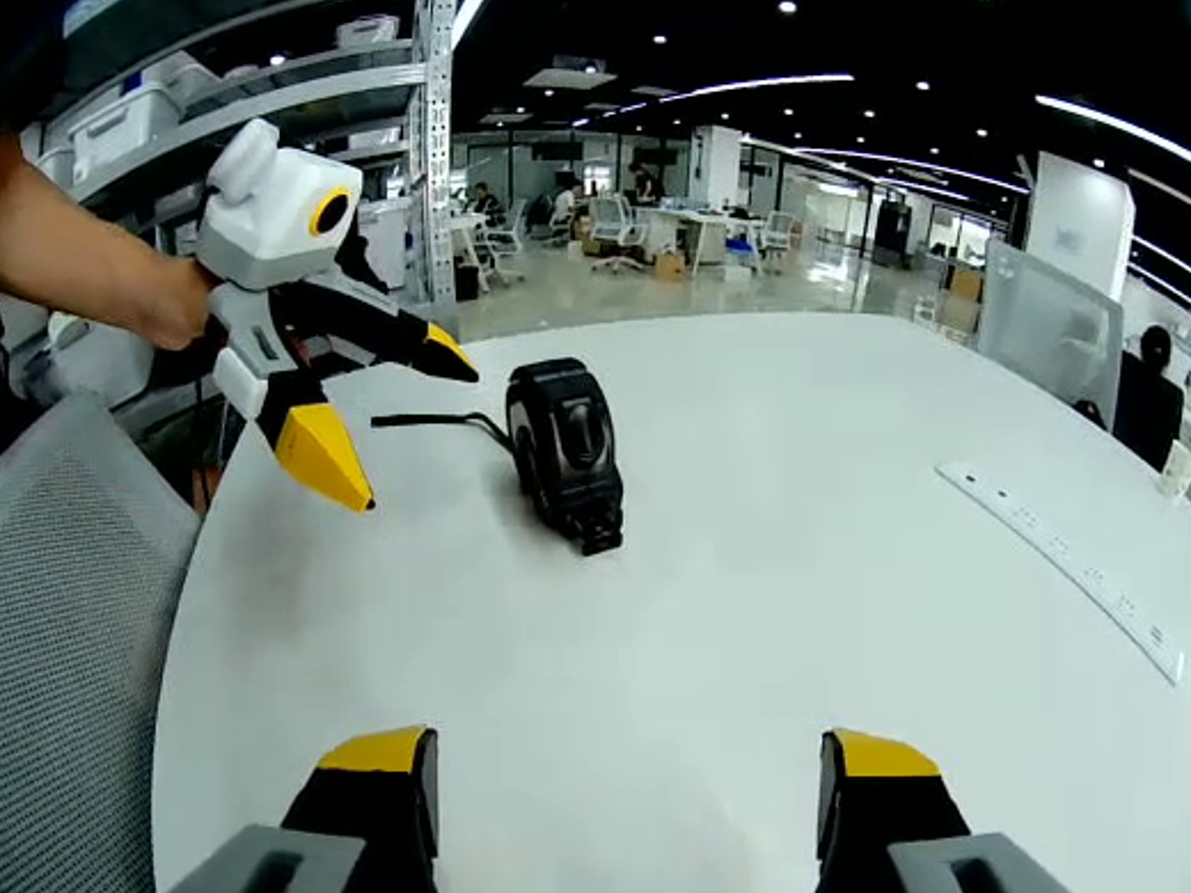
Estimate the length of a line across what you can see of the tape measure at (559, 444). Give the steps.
True size: about 10.2 cm
Endpoints: (547, 359), (575, 543)
Size in the image = sqrt((575 - 547)^2 + (543 - 359)^2) = 186 px
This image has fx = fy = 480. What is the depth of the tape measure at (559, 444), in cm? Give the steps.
Distance = focal length * true size / size in the image = 480 * 10.2 / 186 = 26.3 cm
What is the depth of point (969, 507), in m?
0.295
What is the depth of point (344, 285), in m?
0.220
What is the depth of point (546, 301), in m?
3.116
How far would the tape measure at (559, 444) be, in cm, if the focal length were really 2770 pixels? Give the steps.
Distance = focal length * true size / size in the image = 2770 * 10.2 / 186 = 151.9 cm
